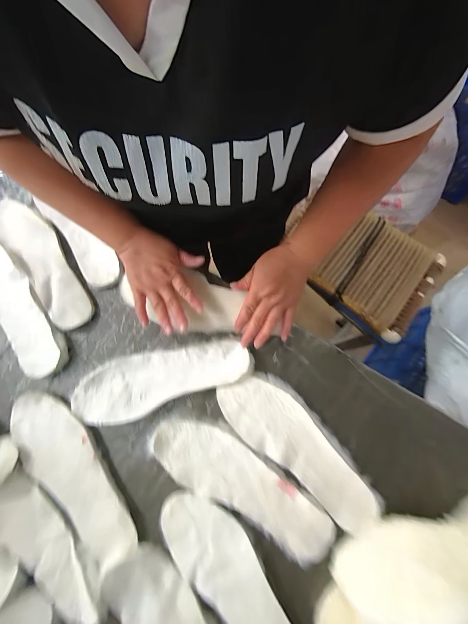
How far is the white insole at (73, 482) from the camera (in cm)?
38.2
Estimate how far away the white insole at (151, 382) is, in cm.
41.1
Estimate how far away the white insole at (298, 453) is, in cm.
38.8
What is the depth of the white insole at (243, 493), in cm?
37.9
